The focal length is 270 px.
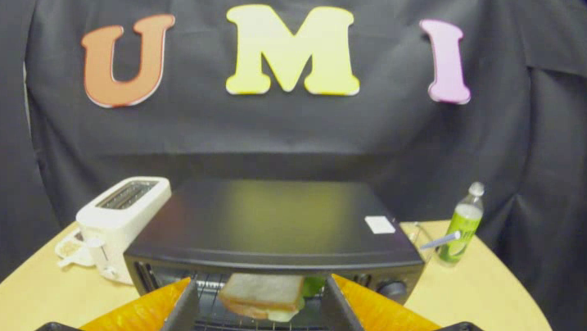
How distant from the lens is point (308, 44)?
1.920 feet

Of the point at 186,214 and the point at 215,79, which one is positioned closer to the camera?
the point at 186,214

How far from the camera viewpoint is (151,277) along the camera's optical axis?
236mm

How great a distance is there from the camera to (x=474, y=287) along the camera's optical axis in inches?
14.45

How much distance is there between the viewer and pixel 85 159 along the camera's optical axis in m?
0.59

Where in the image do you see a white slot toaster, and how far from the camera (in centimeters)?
(117,220), 31.3 centimeters

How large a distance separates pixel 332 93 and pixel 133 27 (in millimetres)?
563

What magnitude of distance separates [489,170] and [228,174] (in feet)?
2.59

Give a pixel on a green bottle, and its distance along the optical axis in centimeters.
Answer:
(461, 224), 40.0 centimeters

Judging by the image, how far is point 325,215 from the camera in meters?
0.31

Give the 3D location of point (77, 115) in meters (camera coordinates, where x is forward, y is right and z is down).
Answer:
(0.561, -0.595, -0.181)

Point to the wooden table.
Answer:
(485,298)

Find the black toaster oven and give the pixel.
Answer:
(272, 220)

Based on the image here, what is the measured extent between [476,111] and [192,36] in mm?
800

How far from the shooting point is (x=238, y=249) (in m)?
0.24

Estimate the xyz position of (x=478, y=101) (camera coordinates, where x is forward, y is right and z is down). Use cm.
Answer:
(63.2, 55.1, -22.7)

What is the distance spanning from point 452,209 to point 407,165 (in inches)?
9.81

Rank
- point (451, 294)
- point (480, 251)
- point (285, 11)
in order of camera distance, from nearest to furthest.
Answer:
point (451, 294)
point (480, 251)
point (285, 11)

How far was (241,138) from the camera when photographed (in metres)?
0.61

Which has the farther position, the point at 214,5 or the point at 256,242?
the point at 214,5

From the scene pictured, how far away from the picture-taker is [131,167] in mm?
608

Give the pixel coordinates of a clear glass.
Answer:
(419, 237)
